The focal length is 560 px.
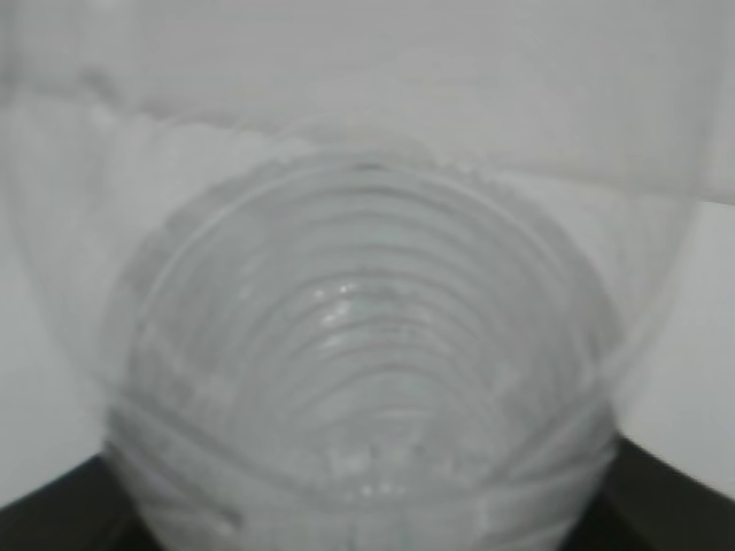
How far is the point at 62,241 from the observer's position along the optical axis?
0.331 metres

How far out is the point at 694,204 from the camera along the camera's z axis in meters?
0.377

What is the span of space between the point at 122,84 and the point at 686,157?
0.419 meters

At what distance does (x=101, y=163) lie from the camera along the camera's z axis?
0.399 m

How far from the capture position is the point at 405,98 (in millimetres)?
399

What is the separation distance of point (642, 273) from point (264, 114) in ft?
0.942

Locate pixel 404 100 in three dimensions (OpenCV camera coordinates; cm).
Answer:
(2.5, -11.0, 40.0)

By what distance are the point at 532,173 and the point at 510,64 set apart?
0.078 meters

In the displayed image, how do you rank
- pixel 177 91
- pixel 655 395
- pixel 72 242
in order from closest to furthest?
pixel 655 395 → pixel 72 242 → pixel 177 91

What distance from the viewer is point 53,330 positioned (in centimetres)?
27.7

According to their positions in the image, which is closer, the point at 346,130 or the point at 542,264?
the point at 542,264

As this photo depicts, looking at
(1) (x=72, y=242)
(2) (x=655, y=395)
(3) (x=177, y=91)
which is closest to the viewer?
(2) (x=655, y=395)

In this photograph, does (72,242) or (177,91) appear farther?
(177,91)

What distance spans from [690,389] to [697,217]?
153 millimetres

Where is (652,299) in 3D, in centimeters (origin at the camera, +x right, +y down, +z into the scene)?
(15.1, 2.4, 30.4)

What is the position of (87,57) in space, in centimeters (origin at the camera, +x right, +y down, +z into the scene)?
(-22.1, -15.4, 44.4)

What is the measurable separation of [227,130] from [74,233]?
14.7cm

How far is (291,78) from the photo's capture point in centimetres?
41.3

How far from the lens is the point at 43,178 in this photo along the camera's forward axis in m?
0.383

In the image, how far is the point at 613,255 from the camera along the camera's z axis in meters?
0.332

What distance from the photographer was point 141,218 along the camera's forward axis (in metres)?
0.349
